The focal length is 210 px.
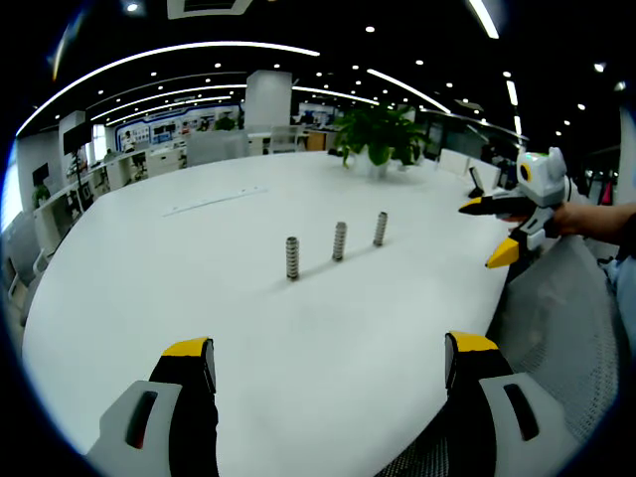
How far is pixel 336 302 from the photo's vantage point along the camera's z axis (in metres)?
0.241

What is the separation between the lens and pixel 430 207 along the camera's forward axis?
1.824 feet

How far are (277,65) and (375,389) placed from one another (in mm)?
6402

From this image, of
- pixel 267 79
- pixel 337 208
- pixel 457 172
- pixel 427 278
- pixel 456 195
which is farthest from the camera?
pixel 267 79

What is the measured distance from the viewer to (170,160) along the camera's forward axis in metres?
1.878

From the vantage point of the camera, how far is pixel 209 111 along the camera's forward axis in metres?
5.178

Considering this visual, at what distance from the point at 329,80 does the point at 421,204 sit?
22.151 feet

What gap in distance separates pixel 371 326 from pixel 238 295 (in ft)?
0.521

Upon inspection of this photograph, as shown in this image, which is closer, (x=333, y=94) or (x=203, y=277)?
(x=203, y=277)

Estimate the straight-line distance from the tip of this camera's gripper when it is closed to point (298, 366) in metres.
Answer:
0.081

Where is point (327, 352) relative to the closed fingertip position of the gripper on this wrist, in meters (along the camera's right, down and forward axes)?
(-0.001, 0.049, 0.067)

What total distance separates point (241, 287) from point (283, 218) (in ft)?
0.668

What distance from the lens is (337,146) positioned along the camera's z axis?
0.829 meters

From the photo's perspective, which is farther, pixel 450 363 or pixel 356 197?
pixel 356 197

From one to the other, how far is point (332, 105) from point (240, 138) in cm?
597.7

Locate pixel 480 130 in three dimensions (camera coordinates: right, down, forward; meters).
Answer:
(4.657, -3.317, 4.347)

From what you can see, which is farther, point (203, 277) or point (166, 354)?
point (203, 277)

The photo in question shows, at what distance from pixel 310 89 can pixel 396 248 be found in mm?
7099

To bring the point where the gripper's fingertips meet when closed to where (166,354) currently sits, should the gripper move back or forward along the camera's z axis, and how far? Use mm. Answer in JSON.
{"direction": "back", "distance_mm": 47}

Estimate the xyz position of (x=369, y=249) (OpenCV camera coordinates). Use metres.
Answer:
(0.073, 0.014, 0.342)

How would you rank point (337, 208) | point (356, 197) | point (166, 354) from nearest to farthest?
point (166, 354) < point (337, 208) < point (356, 197)

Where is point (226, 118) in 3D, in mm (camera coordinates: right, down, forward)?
(-1510, -1863, 2538)

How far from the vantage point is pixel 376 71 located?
3.788m

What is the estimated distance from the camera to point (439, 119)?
16.614ft

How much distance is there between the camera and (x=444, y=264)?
0.316 m

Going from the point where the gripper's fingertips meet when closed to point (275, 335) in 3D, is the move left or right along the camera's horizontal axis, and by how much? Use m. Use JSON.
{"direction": "left", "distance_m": 0.054}

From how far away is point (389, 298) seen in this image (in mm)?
249
